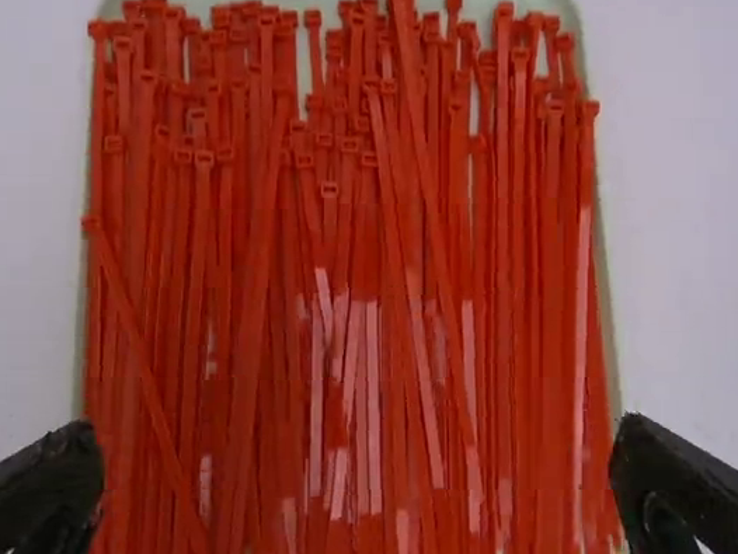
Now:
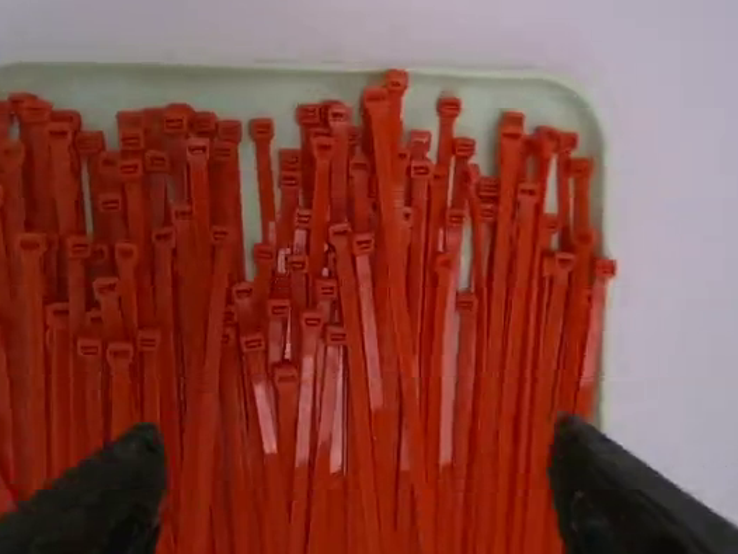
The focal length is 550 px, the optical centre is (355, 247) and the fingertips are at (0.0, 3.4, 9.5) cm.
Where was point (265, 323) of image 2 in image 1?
[314, 150]
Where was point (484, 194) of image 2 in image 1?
[485, 61]
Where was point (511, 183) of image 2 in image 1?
[506, 48]
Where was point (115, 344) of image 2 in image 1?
[201, 151]
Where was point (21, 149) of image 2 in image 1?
[145, 24]
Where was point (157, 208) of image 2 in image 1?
[236, 68]
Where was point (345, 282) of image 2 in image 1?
[376, 118]
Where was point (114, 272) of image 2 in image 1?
[203, 104]
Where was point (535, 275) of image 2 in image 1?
[531, 118]
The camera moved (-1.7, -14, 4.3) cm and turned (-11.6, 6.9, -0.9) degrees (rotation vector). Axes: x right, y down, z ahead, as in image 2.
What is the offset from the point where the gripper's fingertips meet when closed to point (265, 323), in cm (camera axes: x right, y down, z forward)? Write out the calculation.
Match in image 1: (314, 150)
Lens distortion: small
Without the rotation = (314, 150) rotated by (11.6, -6.9, 0.9) degrees = (244, 25)
Disparity in y = 25 - 323 = -298 px
Pixels from centre = 25 - 247 = -222 px
Depth = (focal length · move down - pixels from centre · move ahead) / disparity = (550 · (-14) - (-222) · 4.3) / (-298) = (-7700 - (-954.6)) / (-298) = -6745.4 / (-298) = 22.6 cm
Right of the camera = (x - centre x) · depth / focal length = (265 - 355) · 22.6 / 550 = -3.7 cm
Down from the camera = (y - centre y) · depth / focal length = (323 - 247) · 22.6 / 550 = 3.1 cm
Offset = (right, down, depth) - fingertips = (-3.7, 3.1, 22.6) - (0.0, 3.4, 9.5) = (-3.7, -0.3, 13.1) cm
Between the fingers? no
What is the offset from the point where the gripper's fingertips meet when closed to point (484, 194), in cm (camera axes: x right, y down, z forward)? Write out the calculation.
Match in image 1: (485, 61)
Lens distortion: small
Without the rotation = (485, 61) rotated by (11.6, -6.9, 0.9) degrees = (429, -66)
Disparity in y = -66 - 194 = -260 px
Pixels from centre = -66 - 247 = -313 px
Depth = (focal length · move down - pixels from centre · move ahead) / disparity = (550 · (-14) - (-313) · 4.3) / (-260) = (-7700 - (-1345.9)) / (-260) = -6354.1 / (-260) = 24.4 cm
Right of the camera = (x - centre x) · depth / focal length = (484 - 355) · 24.4 / 550 = 5.7 cm
Down from the camera = (y - centre y) · depth / focal length = (194 - 247) · 24.4 / 550 = -2.4 cm
Offset = (right, down, depth) - fingertips = (5.7, -2.4, 24.4) - (0.0, 3.4, 9.5) = (5.7, -5.8, 14.9) cm
Between the fingers? no
